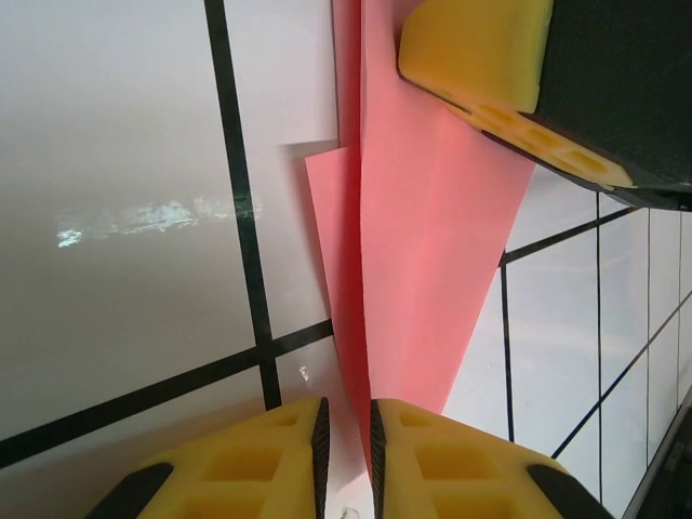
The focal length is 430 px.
Input: Camera distance of the paper plane located at (422, 216)? Tell me briefly.
Output: Estimated at 11.9 centimeters.
Input: Depth reading at the point at (210, 378)? Tell me briefly.
Output: Approximately 8.1 centimeters.
Input: Compute the depth of the point at (589, 358) in camera coordinates. Tell me briefly.
Output: Roughly 22.1 centimeters.
Input: Depth to the point at (230, 460), please. Tell me briefly.
Output: I'd estimate 7.2 centimeters.
Input: Which one's further back, the point at (363, 288) or the point at (236, 266)? Tell me briefly.
Output: I'd go with the point at (363, 288).
Input: Depth estimate for the point at (106, 191), please. Tell me briefly.
Output: Maybe 6.8 centimeters.
